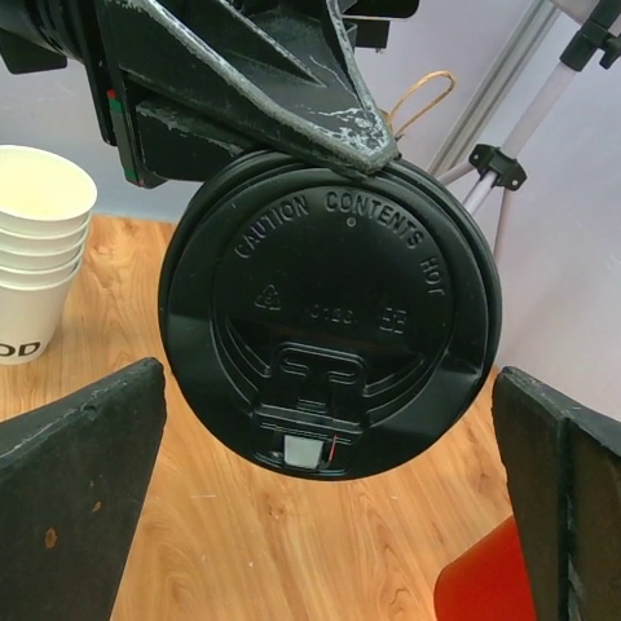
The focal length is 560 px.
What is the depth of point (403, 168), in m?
0.128
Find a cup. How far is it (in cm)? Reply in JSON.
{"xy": [30, 188], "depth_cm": 42.9}
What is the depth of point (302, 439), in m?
0.138
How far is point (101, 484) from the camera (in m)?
0.112
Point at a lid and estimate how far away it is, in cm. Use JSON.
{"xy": [330, 296], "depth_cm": 13.3}
